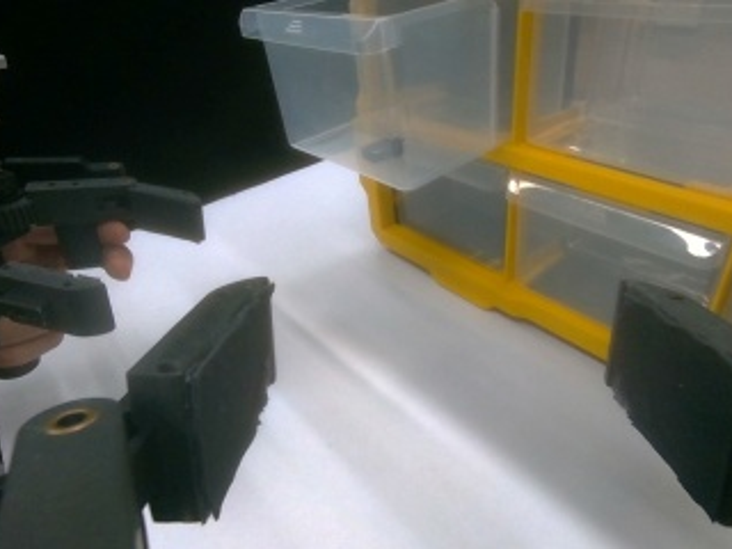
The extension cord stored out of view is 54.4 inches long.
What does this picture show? Dark gripper jaws face a storage unit with see-through compartments on a white surface, while a hand is partly visible by another dark device at the left.
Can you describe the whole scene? A storage unit with transparent drawers stands on a white surface, and one upper drawer is pulled out. Two dark gripper jaws are in the foreground, and part of a hand can be seen near another dark gripper-like device on the left. The background at the upper left is black.
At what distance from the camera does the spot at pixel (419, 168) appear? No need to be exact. 24 cm.
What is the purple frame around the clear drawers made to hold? The frame is yellow, not purple; it holds drawers.
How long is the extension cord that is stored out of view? 54.4 inches
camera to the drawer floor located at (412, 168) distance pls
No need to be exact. 24 cm.
